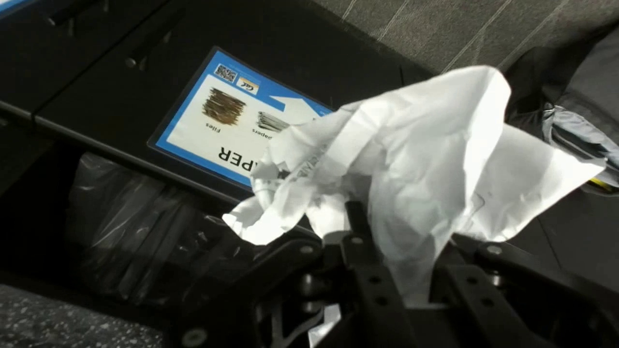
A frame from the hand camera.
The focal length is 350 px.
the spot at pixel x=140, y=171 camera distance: 34.5 cm
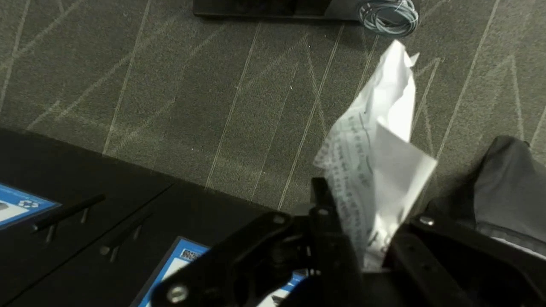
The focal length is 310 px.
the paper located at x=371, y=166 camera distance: 12.5 cm
